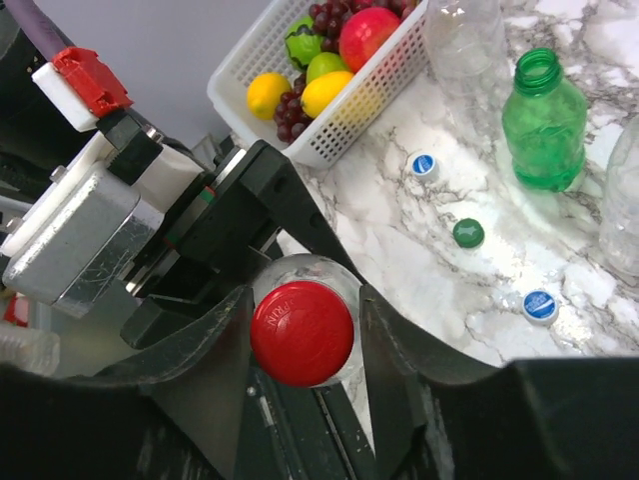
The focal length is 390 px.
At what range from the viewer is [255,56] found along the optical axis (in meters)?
0.606

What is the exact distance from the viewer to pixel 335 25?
0.509m

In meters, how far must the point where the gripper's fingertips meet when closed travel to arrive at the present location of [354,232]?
0.349

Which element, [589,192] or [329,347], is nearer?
[329,347]

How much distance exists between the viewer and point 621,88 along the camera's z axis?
1.267 feet

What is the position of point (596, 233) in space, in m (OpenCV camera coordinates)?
(0.251, -0.008, 0.354)

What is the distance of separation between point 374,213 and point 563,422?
0.462 m

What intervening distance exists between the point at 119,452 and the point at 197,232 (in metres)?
0.119

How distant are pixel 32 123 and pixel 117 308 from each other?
622 millimetres

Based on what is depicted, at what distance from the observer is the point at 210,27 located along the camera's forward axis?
1.986ft

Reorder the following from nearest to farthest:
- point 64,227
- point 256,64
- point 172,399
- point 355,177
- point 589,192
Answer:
point 172,399
point 64,227
point 589,192
point 355,177
point 256,64

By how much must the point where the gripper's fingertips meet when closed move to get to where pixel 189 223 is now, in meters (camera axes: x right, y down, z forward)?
(-0.051, -0.028, 0.018)

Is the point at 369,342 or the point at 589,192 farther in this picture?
the point at 589,192

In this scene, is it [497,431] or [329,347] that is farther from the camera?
[329,347]

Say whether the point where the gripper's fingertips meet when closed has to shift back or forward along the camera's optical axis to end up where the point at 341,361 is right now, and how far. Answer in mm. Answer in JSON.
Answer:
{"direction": "back", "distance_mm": 25}

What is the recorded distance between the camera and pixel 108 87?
114mm

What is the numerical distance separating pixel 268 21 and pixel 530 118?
448 mm

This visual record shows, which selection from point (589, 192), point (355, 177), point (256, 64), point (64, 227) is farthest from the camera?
point (256, 64)

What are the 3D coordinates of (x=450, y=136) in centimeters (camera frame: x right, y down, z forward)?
(15.4, -12.6, 46.9)

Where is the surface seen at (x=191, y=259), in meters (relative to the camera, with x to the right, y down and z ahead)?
(-0.060, 0.008, 0.178)

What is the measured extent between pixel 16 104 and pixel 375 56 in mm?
366

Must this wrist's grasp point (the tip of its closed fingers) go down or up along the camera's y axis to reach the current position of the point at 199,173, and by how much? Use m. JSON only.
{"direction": "up", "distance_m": 0.049}

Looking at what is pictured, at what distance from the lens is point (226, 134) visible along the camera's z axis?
737mm

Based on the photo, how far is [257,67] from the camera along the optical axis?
0.614 metres

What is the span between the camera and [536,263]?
372 millimetres

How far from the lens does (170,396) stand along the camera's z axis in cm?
6.7

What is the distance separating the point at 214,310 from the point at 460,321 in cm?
32.8
